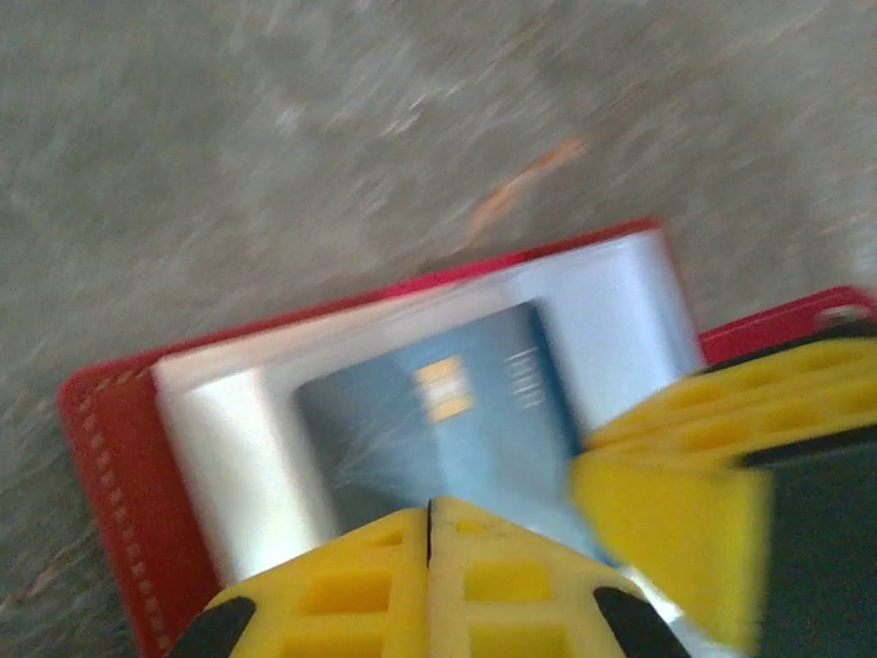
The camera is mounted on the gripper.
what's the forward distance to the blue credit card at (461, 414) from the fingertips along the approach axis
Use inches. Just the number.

0.8

